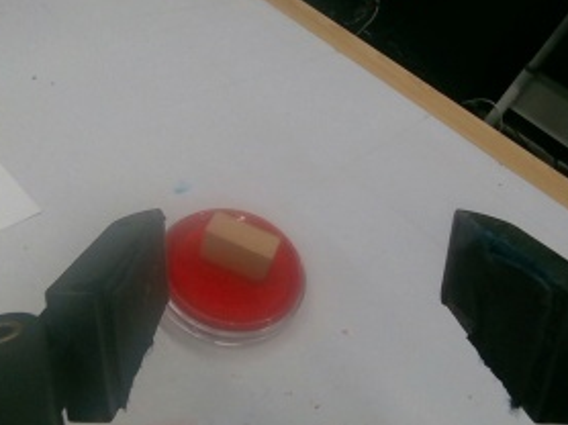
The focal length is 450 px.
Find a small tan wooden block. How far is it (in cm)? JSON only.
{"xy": [240, 248], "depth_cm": 21.3}
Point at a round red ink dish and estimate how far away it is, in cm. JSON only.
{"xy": [231, 309], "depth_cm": 21.4}
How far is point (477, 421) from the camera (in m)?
0.228
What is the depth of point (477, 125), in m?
0.481
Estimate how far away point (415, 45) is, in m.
1.750
